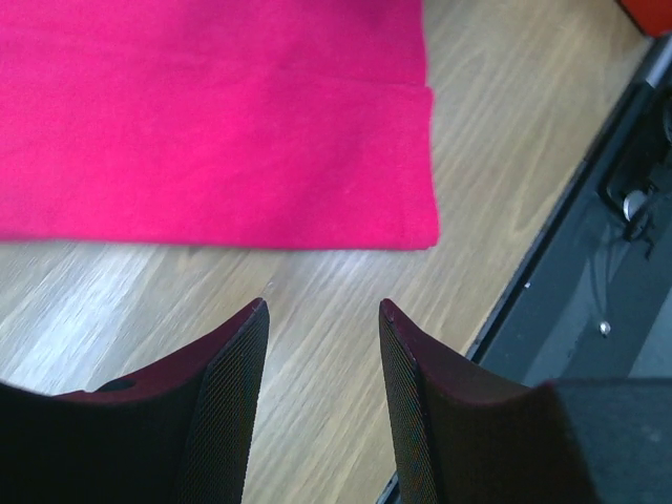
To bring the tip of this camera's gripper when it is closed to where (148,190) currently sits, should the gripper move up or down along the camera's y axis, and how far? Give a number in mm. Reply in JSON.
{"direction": "up", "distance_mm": 54}

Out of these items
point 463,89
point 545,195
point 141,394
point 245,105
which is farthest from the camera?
point 545,195

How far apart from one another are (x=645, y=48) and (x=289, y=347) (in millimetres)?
371

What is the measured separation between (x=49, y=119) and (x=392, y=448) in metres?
0.270

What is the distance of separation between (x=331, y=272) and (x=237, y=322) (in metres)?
0.135

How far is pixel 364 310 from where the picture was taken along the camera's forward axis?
0.259 meters

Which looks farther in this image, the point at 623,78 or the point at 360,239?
the point at 623,78

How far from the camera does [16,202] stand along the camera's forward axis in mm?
199

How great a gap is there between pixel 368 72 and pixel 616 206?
0.725 feet

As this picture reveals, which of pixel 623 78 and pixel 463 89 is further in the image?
pixel 623 78

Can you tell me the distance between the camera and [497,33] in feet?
0.951

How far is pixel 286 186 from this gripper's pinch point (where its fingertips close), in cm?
11.2

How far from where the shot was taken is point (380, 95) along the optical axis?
0.258 meters

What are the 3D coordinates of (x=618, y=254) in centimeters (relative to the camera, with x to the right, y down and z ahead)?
(22.2, -0.2, 32.2)

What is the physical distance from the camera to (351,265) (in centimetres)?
25.6

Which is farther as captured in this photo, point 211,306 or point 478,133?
point 478,133

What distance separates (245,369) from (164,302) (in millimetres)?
129

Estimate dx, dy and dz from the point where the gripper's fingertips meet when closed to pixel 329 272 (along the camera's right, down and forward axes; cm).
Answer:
(0.1, -0.9, 10.2)

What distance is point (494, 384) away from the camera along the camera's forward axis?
73 mm

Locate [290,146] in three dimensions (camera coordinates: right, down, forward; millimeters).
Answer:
(-28, -65, 241)

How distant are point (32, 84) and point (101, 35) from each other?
0.042 m

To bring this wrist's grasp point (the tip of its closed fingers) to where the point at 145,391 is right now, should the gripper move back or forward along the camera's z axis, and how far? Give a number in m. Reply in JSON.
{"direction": "back", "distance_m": 0.079}

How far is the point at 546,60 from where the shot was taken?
303 millimetres

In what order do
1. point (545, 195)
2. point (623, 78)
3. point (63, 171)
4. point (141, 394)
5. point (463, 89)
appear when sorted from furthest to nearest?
1. point (623, 78)
2. point (545, 195)
3. point (463, 89)
4. point (63, 171)
5. point (141, 394)

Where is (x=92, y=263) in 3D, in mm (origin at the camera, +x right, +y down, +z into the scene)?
(-128, 3, 212)

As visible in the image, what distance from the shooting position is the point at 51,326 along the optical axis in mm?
206

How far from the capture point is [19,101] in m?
0.199
